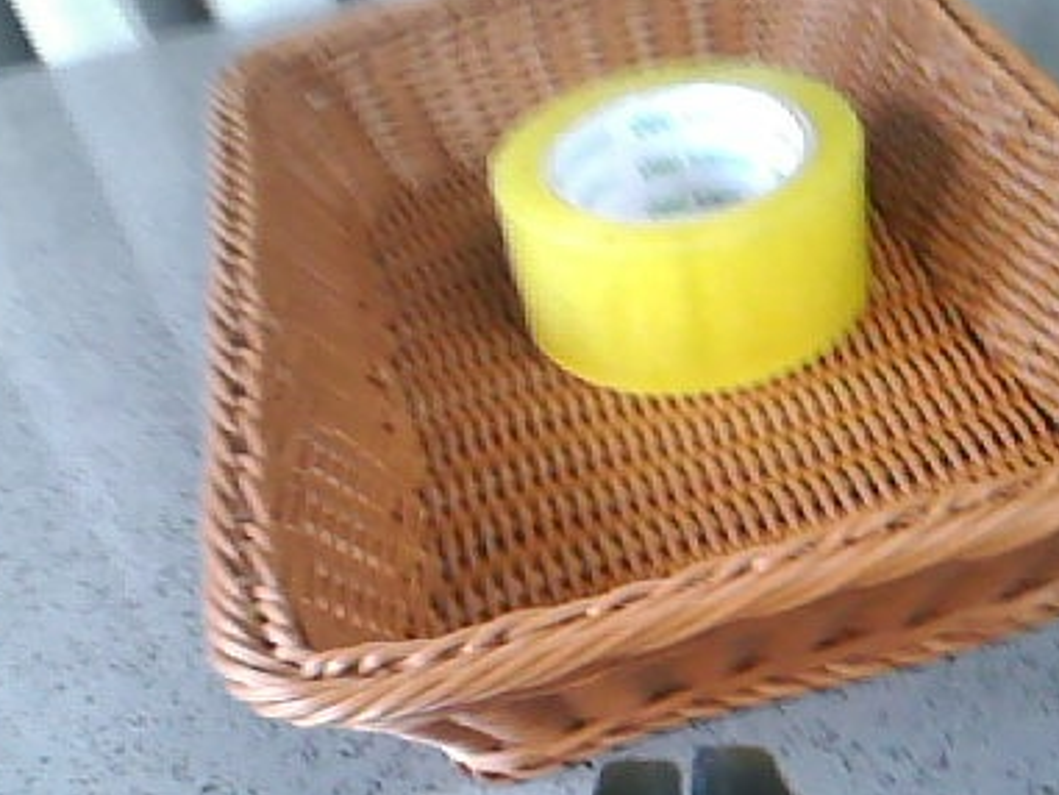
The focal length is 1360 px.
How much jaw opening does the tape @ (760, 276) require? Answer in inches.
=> 4.1 inches
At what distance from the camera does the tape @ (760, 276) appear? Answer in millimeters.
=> 372 millimeters
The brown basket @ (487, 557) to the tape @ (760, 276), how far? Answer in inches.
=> 4.2 inches
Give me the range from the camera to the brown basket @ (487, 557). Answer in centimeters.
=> 35.4 centimeters
